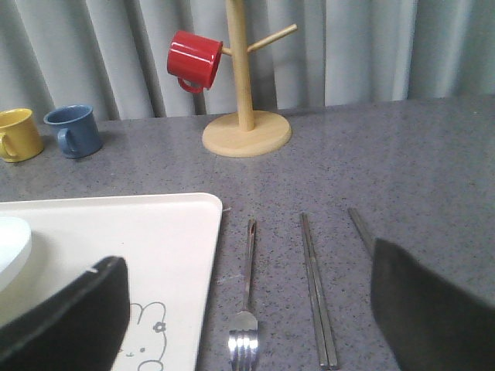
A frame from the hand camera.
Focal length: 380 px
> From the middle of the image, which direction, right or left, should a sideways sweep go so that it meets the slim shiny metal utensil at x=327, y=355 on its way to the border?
right
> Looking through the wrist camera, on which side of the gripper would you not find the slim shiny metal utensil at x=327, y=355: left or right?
left
